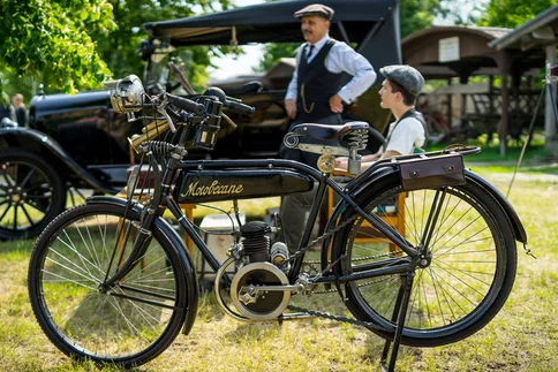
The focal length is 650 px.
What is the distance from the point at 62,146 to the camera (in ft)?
23.6

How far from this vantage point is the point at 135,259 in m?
3.35

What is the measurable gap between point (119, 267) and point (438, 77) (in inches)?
844

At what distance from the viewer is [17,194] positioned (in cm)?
683

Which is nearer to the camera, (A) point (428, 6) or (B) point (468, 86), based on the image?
(B) point (468, 86)

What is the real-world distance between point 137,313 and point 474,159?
41.7 feet

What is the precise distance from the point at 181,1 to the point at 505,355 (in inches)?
549

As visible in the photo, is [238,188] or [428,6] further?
[428,6]

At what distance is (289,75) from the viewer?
2266cm

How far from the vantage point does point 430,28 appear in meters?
18.4

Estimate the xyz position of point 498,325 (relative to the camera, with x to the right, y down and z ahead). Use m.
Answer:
(1.33, 0.84, 3.94)

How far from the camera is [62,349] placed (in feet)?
11.2

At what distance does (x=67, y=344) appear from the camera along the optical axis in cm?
342

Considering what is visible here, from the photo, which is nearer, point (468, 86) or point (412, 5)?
point (468, 86)

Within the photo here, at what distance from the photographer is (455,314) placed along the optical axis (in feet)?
13.8

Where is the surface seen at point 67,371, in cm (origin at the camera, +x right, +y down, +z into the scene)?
(-109, 96, 335)

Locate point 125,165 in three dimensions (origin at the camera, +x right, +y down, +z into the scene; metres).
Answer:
(-1.65, -0.22, 6.99)

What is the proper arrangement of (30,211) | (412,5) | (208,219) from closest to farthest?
(208,219), (30,211), (412,5)

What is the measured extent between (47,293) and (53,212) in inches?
85.8

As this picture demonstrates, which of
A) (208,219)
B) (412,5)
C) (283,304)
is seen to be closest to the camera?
(283,304)

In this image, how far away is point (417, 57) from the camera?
20035 millimetres

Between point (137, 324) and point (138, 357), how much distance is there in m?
0.84

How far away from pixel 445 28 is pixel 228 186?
53.5ft
